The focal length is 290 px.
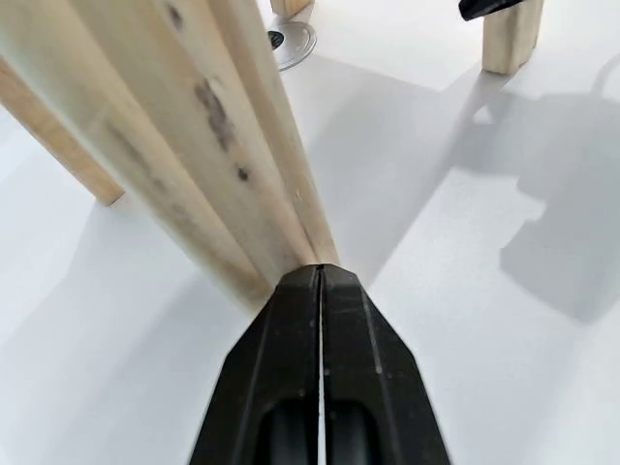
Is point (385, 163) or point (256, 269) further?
point (385, 163)

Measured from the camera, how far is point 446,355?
116 mm

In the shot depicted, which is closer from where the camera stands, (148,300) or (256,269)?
(256,269)

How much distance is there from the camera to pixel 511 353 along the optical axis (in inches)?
4.37

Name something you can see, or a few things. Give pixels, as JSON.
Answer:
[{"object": "leg", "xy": [173, 126]}]

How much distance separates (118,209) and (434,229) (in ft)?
0.653

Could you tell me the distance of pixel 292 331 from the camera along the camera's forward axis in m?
0.064

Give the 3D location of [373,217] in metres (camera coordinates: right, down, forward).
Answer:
(0.029, -0.018, 0.150)

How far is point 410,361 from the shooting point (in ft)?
0.196

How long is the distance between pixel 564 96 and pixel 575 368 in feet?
0.460

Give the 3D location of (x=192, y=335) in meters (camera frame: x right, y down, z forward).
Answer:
(-0.061, 0.041, 0.145)

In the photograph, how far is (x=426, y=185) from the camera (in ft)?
0.496

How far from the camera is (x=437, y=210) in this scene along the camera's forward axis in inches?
5.65

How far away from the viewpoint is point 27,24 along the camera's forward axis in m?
0.051

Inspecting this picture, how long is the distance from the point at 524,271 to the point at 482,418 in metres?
0.060

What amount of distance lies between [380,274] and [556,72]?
155mm

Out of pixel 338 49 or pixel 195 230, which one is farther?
pixel 338 49

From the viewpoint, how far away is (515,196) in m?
0.138
